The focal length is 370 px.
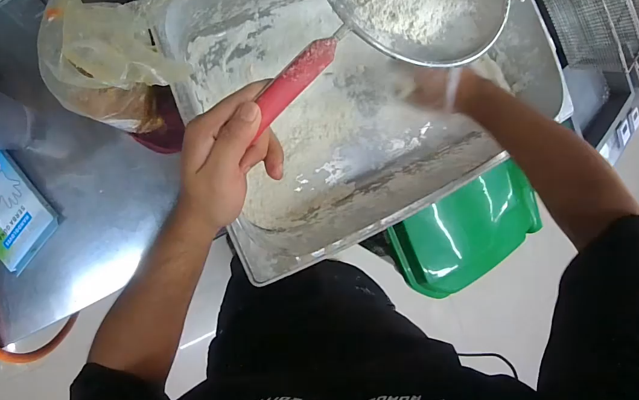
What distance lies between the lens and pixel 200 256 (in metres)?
0.308

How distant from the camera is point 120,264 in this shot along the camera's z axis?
0.441 m

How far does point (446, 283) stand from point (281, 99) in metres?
0.613

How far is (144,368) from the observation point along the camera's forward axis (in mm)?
331

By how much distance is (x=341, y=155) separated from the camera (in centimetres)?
51.7

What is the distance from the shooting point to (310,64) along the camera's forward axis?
27.1 cm

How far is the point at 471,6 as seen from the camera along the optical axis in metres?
0.343

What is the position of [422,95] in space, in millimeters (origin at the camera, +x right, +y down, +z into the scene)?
(127, -123, 422)

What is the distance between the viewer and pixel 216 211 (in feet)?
0.899

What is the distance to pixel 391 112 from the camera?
53.3 centimetres

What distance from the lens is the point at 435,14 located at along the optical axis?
345 millimetres

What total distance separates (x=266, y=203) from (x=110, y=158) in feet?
0.729

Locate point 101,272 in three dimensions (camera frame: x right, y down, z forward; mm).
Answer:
(-293, 108, 436)

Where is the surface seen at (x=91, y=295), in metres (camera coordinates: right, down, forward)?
(-0.315, 0.145, 0.439)
